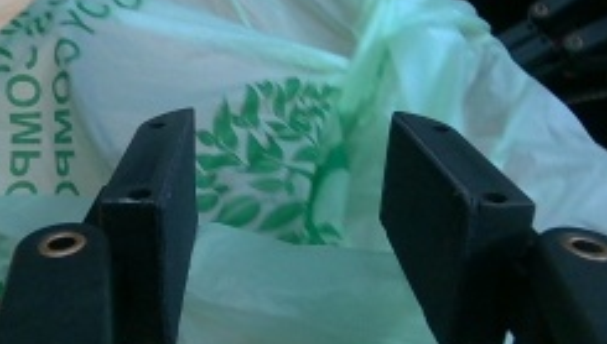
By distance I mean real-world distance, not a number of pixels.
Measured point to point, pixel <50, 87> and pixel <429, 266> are 0.098 metres apart.
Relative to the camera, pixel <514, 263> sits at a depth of 0.080 metres.
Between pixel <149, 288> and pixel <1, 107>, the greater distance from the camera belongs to pixel <1, 107>.
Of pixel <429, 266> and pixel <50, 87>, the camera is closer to pixel <429, 266>.
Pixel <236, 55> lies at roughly 0.144 metres from the camera.
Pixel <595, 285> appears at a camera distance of 0.068 metres.
